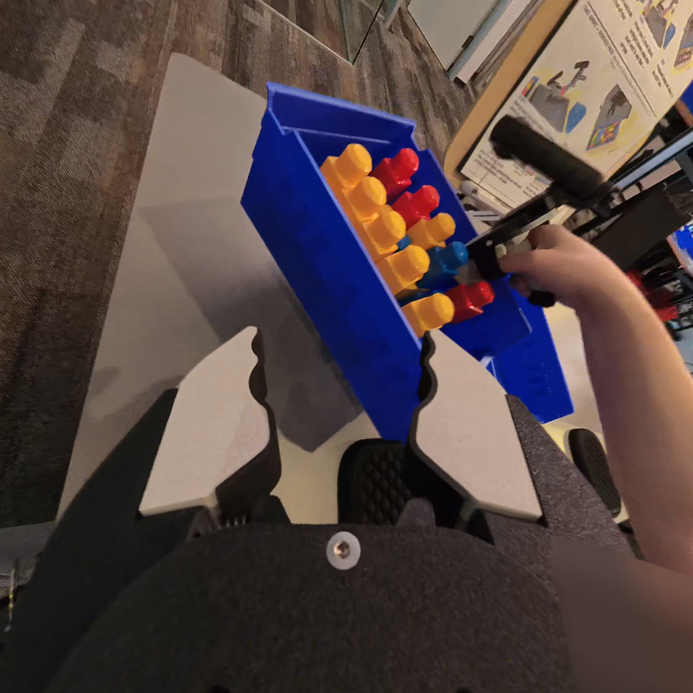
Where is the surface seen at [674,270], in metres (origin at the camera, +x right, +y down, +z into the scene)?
(4.008, -0.933, 3.553)

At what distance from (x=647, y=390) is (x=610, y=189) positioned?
18.4cm

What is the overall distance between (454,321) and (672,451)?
211 millimetres

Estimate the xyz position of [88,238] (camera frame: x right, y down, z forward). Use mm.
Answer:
(-827, -347, 933)

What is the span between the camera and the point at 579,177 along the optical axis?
268mm

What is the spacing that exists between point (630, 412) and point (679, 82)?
573mm

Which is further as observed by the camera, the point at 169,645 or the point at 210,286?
the point at 210,286

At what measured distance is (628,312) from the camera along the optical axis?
254 mm

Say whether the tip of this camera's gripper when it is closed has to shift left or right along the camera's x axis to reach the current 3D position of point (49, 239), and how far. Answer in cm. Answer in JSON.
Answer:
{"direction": "left", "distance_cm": 89.7}

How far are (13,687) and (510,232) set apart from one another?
364 mm

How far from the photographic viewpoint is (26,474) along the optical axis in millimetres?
695

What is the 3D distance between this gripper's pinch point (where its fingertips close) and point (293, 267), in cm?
14.1

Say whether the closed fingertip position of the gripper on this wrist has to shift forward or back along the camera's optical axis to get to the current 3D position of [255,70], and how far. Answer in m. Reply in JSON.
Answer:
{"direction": "forward", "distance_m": 1.501}

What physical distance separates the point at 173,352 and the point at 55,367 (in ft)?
2.577

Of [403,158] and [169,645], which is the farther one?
[403,158]

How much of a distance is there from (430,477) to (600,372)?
0.993 feet

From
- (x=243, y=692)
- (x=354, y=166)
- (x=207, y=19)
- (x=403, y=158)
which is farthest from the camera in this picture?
(x=207, y=19)

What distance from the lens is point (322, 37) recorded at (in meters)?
2.182

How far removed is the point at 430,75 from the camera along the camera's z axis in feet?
10.211

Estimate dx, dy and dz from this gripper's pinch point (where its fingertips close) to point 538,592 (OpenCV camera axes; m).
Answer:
(0.031, 0.046, -0.099)

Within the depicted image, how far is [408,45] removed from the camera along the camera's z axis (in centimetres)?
308.7

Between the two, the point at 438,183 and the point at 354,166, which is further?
the point at 438,183

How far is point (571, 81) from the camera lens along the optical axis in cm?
40.8

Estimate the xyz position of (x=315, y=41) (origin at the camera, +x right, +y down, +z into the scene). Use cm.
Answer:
(-22.6, -221.0, 210.6)

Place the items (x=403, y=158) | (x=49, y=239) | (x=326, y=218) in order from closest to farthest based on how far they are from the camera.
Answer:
(x=326, y=218)
(x=403, y=158)
(x=49, y=239)

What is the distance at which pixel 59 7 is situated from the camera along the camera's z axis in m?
1.159

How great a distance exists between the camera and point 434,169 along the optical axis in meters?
0.338
